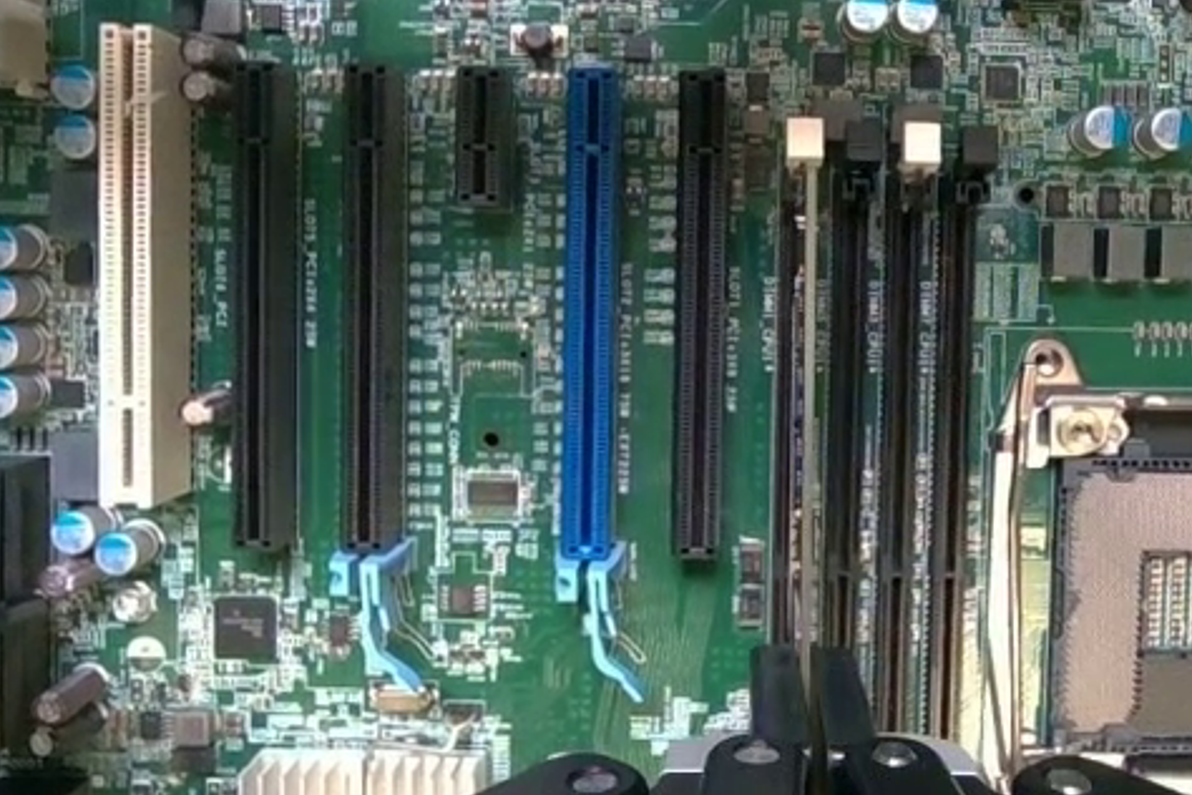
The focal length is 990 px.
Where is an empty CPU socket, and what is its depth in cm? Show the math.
Position in the image: (1183, 600)
Edges: (1174, 744), (1183, 460)
Size in pixels = √((1183 − 1174)² + (744 − 460)²) = 284 px
Real size ≈ 5.7 cm
Distance = focal length × real size ÷ size in pixels = 990 × 5.7 ÷ 284 = 19.9 cm
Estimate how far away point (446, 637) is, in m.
0.193
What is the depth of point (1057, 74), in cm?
19.2
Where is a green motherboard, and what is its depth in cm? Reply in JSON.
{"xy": [506, 74], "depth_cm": 18.5}
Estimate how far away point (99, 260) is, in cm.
18.6
